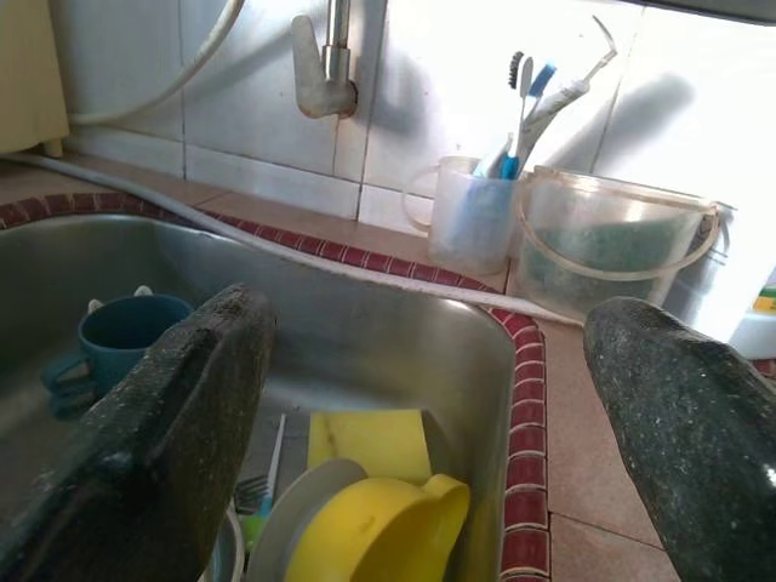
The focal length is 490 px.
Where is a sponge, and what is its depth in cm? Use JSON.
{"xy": [370, 443], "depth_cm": 39.4}
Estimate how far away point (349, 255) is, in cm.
40.3
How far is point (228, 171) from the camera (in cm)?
49.2
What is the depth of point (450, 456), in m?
0.385
